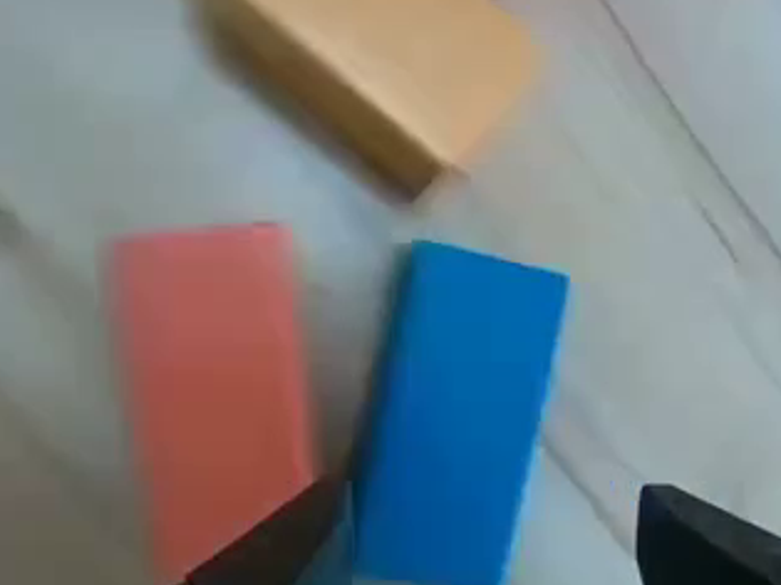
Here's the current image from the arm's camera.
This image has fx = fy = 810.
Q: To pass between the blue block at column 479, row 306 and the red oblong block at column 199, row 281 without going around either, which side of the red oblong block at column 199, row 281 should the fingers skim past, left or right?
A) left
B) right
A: B
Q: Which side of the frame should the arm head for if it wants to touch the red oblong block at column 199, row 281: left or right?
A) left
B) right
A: A
